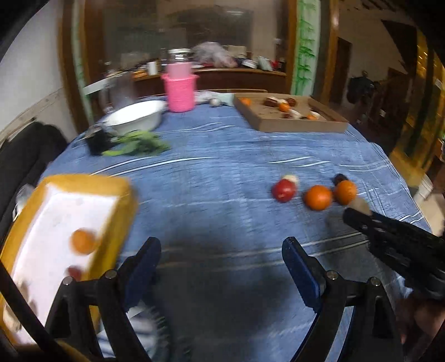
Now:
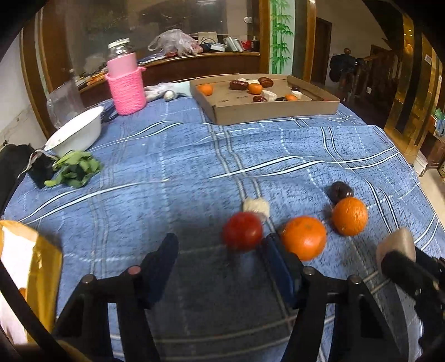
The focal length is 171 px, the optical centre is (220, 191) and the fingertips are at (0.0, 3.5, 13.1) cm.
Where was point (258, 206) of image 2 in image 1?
[292, 178]
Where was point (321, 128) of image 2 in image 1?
[331, 141]
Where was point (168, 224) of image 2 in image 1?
[239, 184]
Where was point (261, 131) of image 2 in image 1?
[290, 138]
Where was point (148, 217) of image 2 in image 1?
[224, 179]
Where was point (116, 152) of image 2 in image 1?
[180, 138]
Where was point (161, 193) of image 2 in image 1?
[232, 165]
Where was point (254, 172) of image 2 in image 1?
[287, 163]
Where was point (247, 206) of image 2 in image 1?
[286, 177]
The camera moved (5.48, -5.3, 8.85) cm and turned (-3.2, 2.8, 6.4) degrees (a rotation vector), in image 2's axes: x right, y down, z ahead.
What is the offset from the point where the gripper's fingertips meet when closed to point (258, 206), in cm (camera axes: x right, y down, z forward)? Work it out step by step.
Same point in image 1: (292, 178)
Lens distortion: small
Without the rotation = (292, 178) rotated by (3.2, -2.8, -6.4) degrees = (280, 161)
Disparity in y = 161 - 206 = -45 px
Pixels from centre = 161 - 191 = -30 px
Depth = (focal length * move down - pixels from centre * move ahead) / disparity = (171 * (-5.3) - (-30) * 8.85) / (-45) = (-906.3 - (-265.5)) / (-45) = -640.8 / (-45) = 14.2 cm
Right of the camera = (x - centre x) * depth / focal length = (258 - 220) * 14.2 / 171 = 3.2 cm
Down from the camera = (y - centre y) * depth / focal length = (206 - 191) * 14.2 / 171 = 1.2 cm
From the fingertips = (right, down, depth) - fingertips = (3.2, 1.2, 14.2) - (0.0, 3.5, 13.1) = (3.2, -2.3, 1.1) cm
Is that point where the fingertips would close? no
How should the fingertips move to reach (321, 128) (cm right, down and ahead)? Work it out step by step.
Same point in image 1: (331, 141)
Lens distortion: too large to triangulate
Depth by eye: about 20.7 cm
Right of the camera: about 14.7 cm
Down from the camera: about -9.3 cm
From the fingertips = (right, down, depth) - fingertips = (14.7, -9.3, 20.7) - (0.0, 3.5, 13.1) = (14.7, -12.8, 7.6) cm
Is that point where the fingertips would close? no
